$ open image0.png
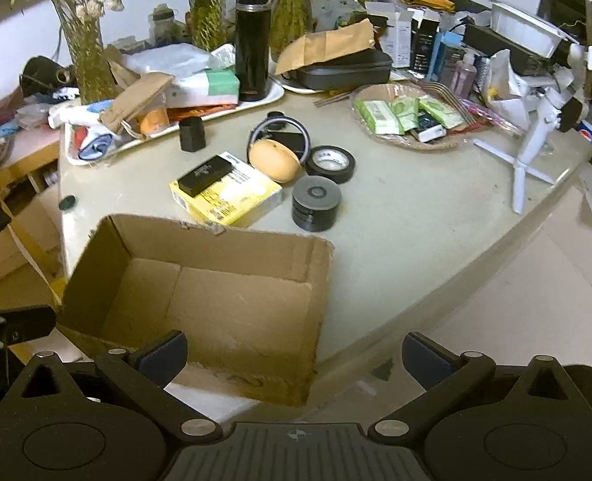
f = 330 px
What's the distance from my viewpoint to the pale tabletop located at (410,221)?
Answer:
~431 millimetres
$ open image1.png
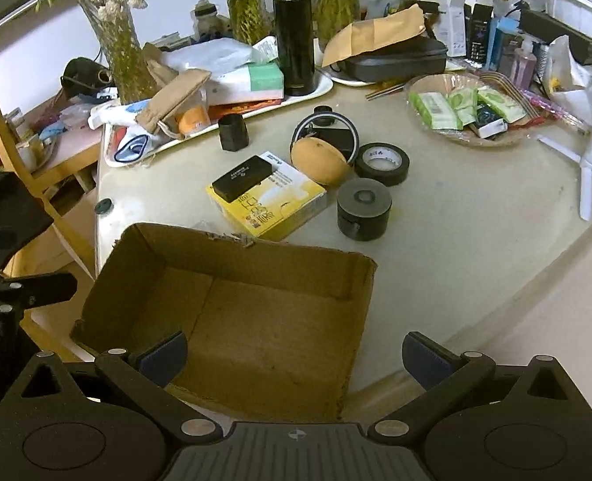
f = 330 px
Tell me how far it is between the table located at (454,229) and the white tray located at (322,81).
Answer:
~393 millimetres
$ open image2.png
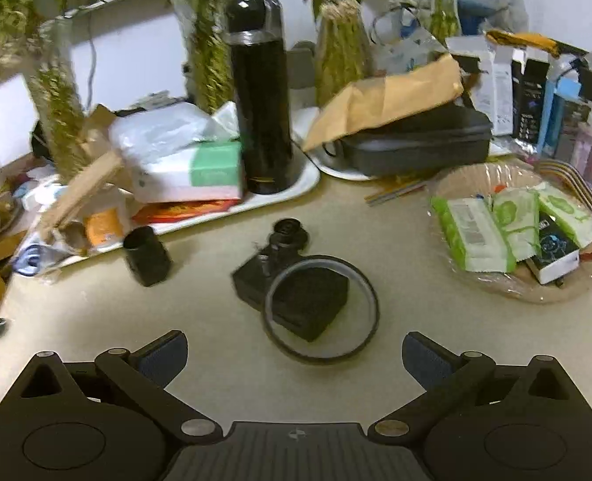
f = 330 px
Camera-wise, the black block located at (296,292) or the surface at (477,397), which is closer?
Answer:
the surface at (477,397)
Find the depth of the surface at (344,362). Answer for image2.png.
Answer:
~230 millimetres
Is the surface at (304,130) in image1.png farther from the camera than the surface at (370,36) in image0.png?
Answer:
nope
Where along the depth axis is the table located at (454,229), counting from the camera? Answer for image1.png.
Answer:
~358 millimetres
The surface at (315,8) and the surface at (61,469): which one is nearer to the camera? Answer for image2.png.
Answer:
the surface at (61,469)
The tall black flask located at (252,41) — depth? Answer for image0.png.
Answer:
~512 millimetres
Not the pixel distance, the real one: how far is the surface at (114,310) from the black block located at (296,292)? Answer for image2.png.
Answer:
~186 millimetres
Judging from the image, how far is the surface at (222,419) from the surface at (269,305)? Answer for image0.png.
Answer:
~124 millimetres
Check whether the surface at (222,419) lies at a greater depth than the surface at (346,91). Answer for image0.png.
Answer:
nope
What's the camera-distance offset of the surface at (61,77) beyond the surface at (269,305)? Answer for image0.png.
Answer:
~311 millimetres
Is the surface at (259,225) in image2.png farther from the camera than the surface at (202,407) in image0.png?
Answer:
yep
